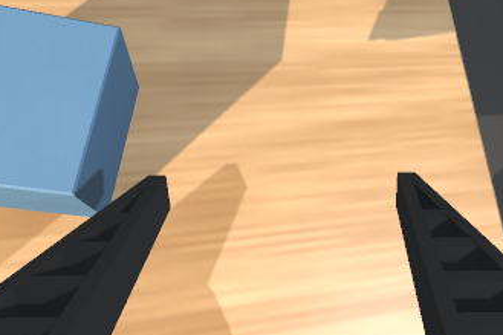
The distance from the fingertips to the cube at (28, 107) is 70 mm.
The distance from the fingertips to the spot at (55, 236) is 93 mm.
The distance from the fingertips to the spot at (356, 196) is 79 mm.
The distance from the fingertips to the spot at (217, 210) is 70 mm.
